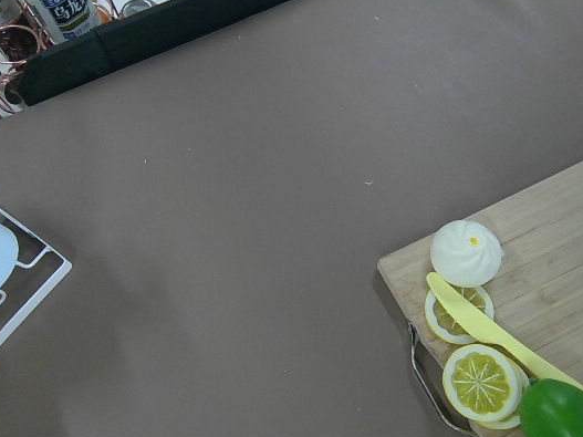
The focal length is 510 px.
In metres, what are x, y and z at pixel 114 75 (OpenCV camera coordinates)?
(-0.200, -0.161, 0.595)

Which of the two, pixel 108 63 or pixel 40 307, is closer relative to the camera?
pixel 40 307

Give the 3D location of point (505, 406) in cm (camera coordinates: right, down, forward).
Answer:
(16.4, 14.4, 38.6)

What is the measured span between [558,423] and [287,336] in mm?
220

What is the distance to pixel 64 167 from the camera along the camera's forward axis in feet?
1.791

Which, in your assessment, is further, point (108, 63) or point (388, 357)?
point (108, 63)

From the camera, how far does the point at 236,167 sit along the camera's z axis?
1.746 feet

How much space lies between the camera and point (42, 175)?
544 mm

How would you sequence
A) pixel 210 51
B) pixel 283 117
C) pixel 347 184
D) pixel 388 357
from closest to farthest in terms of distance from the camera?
pixel 388 357, pixel 347 184, pixel 283 117, pixel 210 51

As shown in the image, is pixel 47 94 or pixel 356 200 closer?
pixel 356 200

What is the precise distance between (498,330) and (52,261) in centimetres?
41.1

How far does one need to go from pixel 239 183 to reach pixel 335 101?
0.140m

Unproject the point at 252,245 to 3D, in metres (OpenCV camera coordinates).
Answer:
(-0.037, 0.026, 0.494)

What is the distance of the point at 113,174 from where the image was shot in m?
0.539

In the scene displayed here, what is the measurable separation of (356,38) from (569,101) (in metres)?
0.239

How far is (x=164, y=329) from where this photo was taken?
46.4 centimetres

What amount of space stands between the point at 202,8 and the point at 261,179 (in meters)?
0.216

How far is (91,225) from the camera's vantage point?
1.690 feet

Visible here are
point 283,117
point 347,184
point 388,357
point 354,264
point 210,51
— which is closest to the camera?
point 388,357

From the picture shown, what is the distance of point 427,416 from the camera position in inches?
16.40

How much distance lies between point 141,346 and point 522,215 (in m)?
0.368

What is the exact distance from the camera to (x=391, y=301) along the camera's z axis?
0.461 m

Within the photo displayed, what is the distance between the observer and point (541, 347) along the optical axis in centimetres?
41.8
